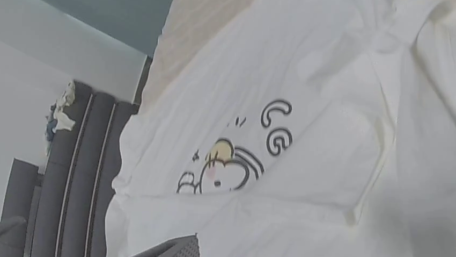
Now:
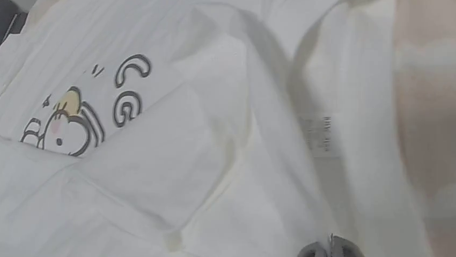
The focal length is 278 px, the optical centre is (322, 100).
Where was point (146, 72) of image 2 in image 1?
[288, 111]
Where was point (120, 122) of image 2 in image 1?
[275, 152]
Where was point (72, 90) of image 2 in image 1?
[220, 141]
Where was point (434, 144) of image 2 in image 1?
out of view
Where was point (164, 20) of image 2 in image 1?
[289, 71]
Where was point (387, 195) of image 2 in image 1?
out of view
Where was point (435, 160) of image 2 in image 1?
out of view
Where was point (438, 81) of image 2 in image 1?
out of view
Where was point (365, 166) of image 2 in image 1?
out of view
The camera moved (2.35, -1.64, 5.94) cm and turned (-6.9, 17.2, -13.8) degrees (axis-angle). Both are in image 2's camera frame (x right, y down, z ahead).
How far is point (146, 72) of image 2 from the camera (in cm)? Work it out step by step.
Same point in image 1: (288, 111)
Lens distortion: too large to triangulate
Depth ≈ 19.0 cm
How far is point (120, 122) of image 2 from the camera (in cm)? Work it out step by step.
Same point in image 1: (275, 152)
Lens distortion: too large to triangulate
Depth ≈ 18.2 cm
